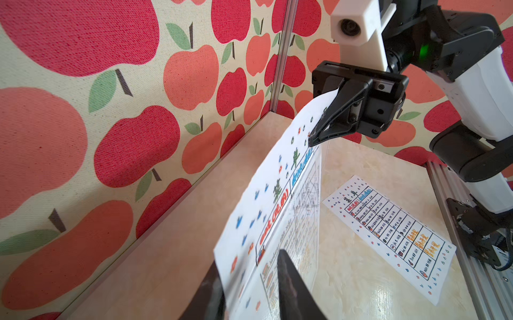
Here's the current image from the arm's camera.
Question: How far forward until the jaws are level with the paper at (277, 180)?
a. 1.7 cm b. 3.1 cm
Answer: b

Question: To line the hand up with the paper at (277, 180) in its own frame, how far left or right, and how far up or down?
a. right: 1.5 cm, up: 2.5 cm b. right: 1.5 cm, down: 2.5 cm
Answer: a

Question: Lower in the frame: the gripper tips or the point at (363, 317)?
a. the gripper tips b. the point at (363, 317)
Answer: b

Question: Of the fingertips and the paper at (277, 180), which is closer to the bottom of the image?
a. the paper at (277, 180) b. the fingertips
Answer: b

